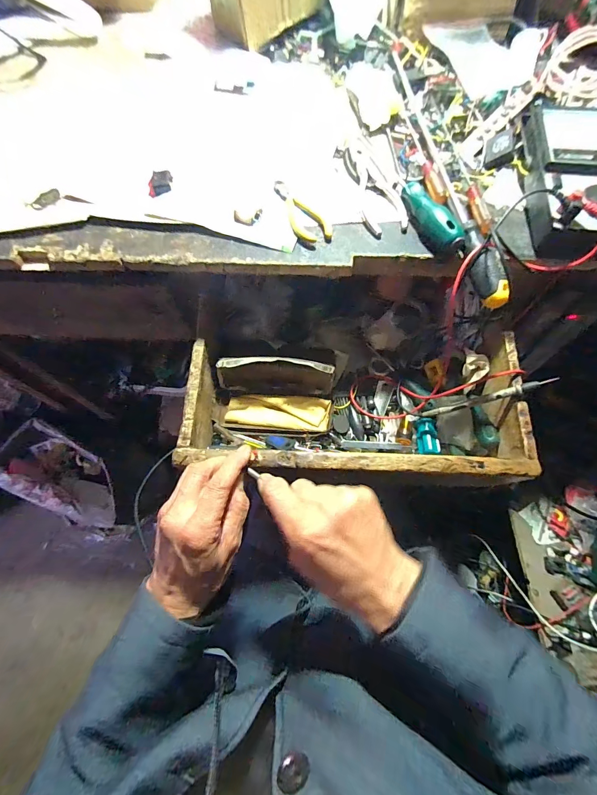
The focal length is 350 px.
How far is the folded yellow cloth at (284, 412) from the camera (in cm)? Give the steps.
Edge pixels: (226, 410), (331, 416)
Actual size across the line of sight: about 14.7 cm
Size in pixels = sqrt((331 - 226)^2 + (416 - 410)^2) = 105 px
Distance from the camera = focal length * actual size / size in pixels = 350 * 14.7 / 105 = 49.0 cm
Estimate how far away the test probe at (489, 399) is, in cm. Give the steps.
Edge pixels: (420, 417), (558, 380)
Actual size across the line of sight: about 17.0 cm
Size in pixels = sqrt((558 - 420)^2 + (417 - 380)^2) = 143 px
Distance from the camera = focal length * actual size / size in pixels = 350 * 17.0 / 143 = 41.6 cm
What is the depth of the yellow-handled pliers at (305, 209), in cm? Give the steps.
Edge pixels: (275, 181), (328, 243)
Actual size across the line of sight: about 9.0 cm
Size in pixels = sqrt((328 - 275)^2 + (243 - 181)^2) = 82 px
Distance from the camera = focal length * actual size / size in pixels = 350 * 9.0 / 82 = 38.4 cm
